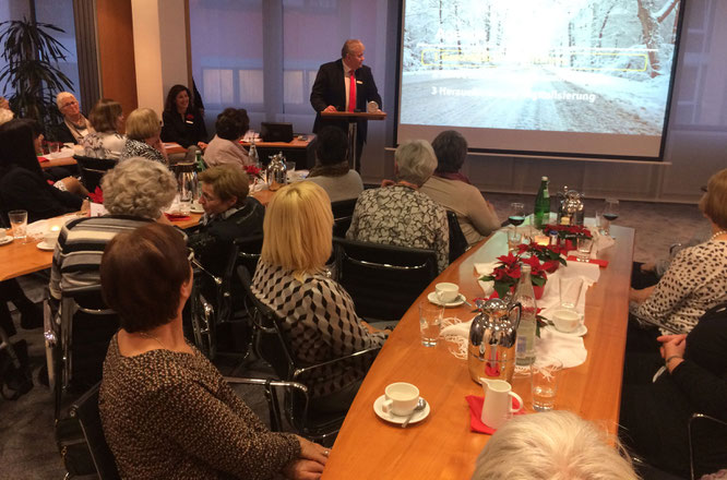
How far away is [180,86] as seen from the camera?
7.27 metres

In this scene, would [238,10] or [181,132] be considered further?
[238,10]

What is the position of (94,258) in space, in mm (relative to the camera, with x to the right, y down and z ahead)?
(-1107, 74, 2518)

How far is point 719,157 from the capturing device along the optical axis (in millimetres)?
7766

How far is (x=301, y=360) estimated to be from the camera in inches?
85.0

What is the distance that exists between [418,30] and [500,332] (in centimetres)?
682

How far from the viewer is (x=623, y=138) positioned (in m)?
7.73

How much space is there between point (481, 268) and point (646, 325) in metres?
0.77

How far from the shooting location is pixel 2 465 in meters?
2.62

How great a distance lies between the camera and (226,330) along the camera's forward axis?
3.54 meters

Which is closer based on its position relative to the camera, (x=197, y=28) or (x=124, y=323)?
(x=124, y=323)

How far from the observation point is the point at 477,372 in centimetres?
176

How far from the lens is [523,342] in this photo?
75.3 inches

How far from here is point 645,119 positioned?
762 centimetres

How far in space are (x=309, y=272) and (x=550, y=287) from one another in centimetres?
108

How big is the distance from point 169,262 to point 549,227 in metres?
2.29

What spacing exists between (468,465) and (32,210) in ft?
12.5

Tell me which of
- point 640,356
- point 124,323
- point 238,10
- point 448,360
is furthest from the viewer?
point 238,10

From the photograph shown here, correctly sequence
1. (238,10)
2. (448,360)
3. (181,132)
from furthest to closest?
(238,10) > (181,132) > (448,360)

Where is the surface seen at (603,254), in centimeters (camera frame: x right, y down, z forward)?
(124, 8, 318)

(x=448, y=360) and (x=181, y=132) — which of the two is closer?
(x=448, y=360)

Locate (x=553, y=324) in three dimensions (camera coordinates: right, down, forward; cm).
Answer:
(68, 30, 219)

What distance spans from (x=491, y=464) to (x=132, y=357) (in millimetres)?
934
